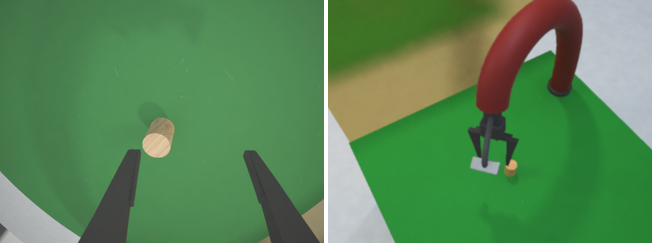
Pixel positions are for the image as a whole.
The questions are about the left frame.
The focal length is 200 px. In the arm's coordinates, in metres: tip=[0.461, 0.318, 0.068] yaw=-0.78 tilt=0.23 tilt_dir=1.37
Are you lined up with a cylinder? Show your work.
Cylinder: pixel (159, 138)
Going straight down, the gripper lands at: (195, 94)
Error right in the picture: about -0.039 m
Error up in the picture: about -0.042 m
Picture right, in the arm's axes = (cos(yaw), sin(yaw)) = (cos(-0.78), sin(-0.78)) = (0.711, -0.703)
Picture up, in the arm's axes = (-sin(yaw), cos(yaw)) = (0.703, 0.711)
Move = error right * picture right + error up * picture up = -0.039 * (0.711, -0.703) + (-0.042) * (0.703, 0.711) = (-0.057, -0.002) m
New position = tip + move = (0.461, 0.318) + (-0.057, -0.002) = (0.404, 0.316) m
Length of the move = sqrt((-0.057)^2 + (-0.002)^2) = 0.057 m
Lined up (within 0.02 m)? 0.057 >= 0.02, so no
